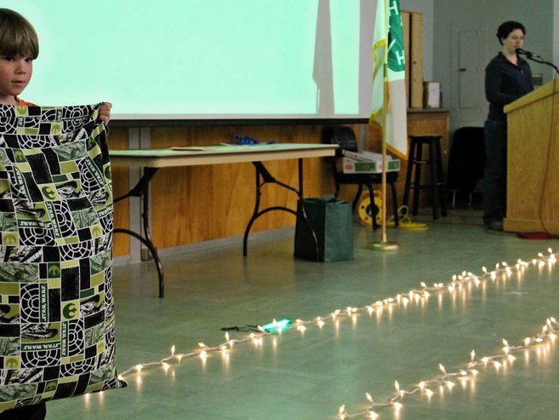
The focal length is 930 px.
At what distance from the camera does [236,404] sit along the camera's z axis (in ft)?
9.62

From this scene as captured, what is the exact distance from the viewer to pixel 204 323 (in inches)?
162

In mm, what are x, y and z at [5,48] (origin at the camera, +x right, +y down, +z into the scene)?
(-612, -359, 2076)

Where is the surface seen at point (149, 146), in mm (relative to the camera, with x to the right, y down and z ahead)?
(-825, -404, 5879)

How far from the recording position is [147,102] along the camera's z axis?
5602 millimetres

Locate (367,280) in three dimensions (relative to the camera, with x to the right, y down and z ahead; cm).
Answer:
(49, 39, 513)

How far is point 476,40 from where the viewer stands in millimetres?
9574

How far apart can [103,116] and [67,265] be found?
0.39 m

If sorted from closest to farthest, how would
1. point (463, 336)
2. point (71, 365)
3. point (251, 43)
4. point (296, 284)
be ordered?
point (71, 365), point (463, 336), point (296, 284), point (251, 43)

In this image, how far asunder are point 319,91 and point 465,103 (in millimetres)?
2982

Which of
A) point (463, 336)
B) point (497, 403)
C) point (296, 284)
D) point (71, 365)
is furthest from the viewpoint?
point (296, 284)

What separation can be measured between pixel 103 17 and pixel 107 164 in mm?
3336

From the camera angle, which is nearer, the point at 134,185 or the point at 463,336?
the point at 463,336

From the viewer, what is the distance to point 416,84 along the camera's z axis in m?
8.89

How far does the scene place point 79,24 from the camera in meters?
5.15

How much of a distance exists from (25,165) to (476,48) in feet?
26.8

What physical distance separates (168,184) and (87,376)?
4095 mm

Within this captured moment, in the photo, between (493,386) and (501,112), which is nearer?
(493,386)

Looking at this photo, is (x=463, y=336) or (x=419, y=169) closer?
(x=463, y=336)

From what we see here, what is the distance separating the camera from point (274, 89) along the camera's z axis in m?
6.72

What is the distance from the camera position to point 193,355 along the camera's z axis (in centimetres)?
353

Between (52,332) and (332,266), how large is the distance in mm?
3729

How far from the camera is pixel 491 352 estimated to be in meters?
3.55
